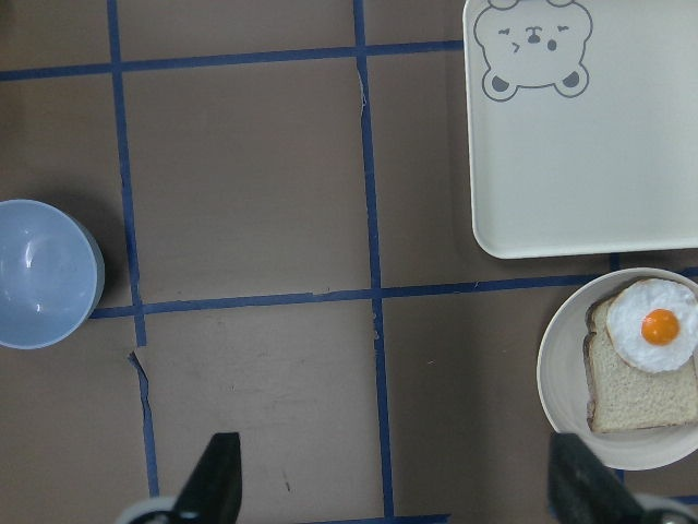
**Question:** Could you tell me how far to the left or right the bread is from the fingers? Use cm. Format: JSON Positive means left.
**Answer:** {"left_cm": -25.7}

**Question:** How far does the hand need to go straight ahead to be even with the bread? Use cm. Format: JSON
**Answer:** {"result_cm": 32.3}

**Question:** How far to the side of the end effector does the fried egg lie? Use cm. Format: JSON Use signs: + is left.
**Answer:** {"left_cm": -27.1}

